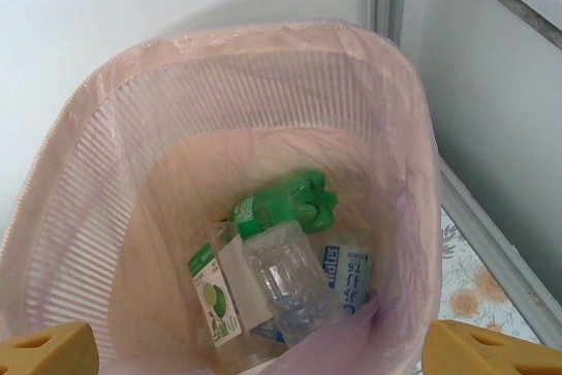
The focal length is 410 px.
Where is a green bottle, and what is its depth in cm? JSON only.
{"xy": [301, 199], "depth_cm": 39.2}
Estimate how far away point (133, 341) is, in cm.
33.2
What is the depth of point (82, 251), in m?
0.295
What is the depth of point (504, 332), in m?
0.421
